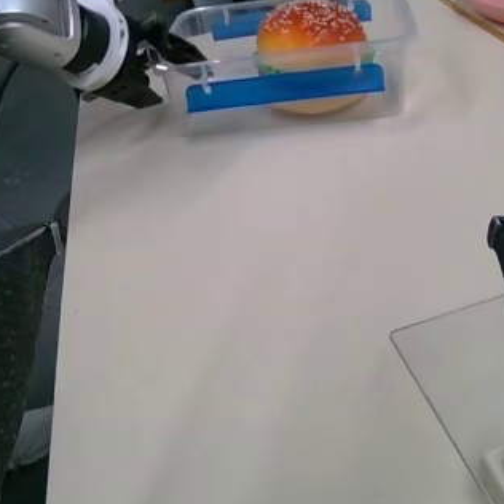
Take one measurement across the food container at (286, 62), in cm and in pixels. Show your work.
Real size ~ 17.7 cm
Edges: (165, 80), (403, 46)
Size in pixels = sqrt((403 - 165)**2 + (80 - 46)**2) = 240 px
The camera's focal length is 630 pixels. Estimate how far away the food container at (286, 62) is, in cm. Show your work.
Depth = focal length * real size / size in pixels = 630 * 17.7 / 240 = 46.5 cm
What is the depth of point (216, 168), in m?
0.466
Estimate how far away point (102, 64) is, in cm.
44.3
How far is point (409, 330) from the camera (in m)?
0.305
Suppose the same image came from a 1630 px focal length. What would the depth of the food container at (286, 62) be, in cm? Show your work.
Depth = focal length * real size / size in pixels = 1630 * 17.7 / 240 = 120.2 cm
